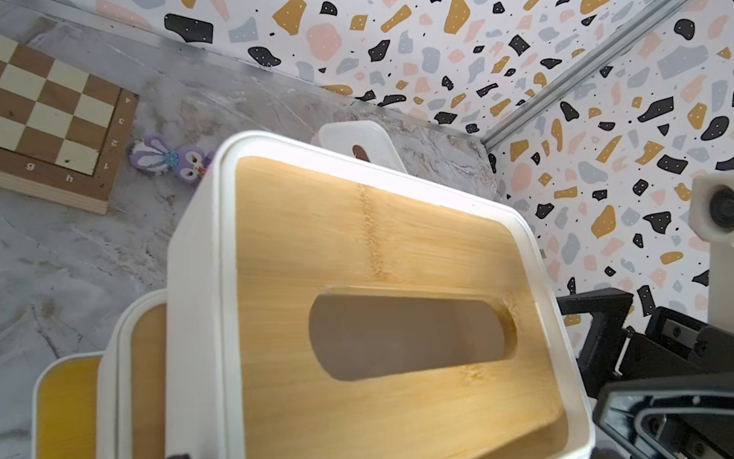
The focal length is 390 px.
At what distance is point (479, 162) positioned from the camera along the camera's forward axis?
866 mm

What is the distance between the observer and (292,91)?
607 millimetres

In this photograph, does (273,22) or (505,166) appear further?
(505,166)

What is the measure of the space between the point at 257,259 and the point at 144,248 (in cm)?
32.6

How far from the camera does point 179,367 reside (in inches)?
5.01

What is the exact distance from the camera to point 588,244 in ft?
2.582

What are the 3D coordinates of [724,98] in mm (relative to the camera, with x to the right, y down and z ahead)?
(595, -204, 620)

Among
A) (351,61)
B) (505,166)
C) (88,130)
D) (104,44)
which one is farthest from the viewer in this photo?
(505,166)

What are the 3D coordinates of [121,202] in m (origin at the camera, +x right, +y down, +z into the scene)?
(-0.234, -0.023, 0.401)

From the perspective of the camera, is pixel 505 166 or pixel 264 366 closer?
pixel 264 366

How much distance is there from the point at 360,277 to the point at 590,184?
0.797 metres

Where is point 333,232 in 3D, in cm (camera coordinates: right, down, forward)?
(-1.2, 0.1, 14.4)

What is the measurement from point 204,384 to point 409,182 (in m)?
0.107

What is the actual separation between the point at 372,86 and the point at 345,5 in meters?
0.169

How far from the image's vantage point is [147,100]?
0.462m

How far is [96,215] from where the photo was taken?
15.10 inches

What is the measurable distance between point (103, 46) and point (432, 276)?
0.471 metres

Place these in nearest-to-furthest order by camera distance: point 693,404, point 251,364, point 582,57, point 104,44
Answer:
point 251,364 → point 693,404 → point 104,44 → point 582,57

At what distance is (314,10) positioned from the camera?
0.551 metres

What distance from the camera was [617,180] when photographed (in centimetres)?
74.5

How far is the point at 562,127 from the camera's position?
0.833m

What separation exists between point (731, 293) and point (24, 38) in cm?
58.9

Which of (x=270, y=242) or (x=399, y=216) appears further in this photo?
(x=399, y=216)
